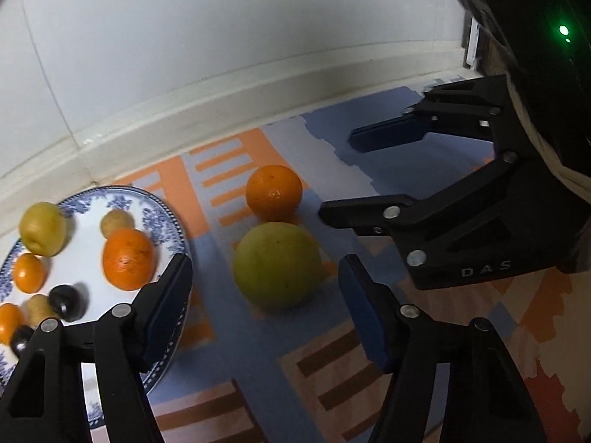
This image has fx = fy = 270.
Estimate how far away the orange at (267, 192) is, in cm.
18.5
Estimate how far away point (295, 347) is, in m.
0.127
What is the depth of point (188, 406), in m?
0.105
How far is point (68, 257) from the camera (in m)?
0.181
